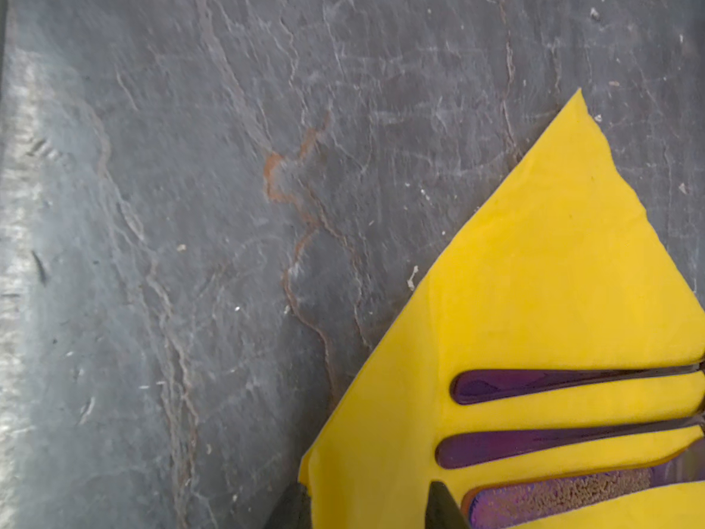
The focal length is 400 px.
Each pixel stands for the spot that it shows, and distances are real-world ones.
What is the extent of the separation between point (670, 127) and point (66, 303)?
0.269 m

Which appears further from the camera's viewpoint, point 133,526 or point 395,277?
point 395,277

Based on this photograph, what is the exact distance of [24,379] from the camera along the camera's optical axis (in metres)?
0.098

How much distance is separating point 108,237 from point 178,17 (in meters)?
0.062

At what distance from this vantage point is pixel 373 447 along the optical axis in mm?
125

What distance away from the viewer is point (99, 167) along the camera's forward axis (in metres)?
0.108

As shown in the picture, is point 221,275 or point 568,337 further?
point 568,337

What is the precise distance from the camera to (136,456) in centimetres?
10.4

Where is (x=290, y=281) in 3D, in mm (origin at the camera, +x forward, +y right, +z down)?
(124, -19, 5)

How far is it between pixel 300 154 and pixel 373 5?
5.9cm

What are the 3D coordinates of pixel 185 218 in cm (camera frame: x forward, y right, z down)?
(11.5, -4.6, -1.2)

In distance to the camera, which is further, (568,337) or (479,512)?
(568,337)

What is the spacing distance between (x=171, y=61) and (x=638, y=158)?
20.5 cm

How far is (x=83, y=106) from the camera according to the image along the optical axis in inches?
4.26

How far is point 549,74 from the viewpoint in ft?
0.571

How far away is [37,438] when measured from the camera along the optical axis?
97 mm

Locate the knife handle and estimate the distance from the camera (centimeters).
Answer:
[547, 500], 14.9 centimeters

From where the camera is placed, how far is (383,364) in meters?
0.129
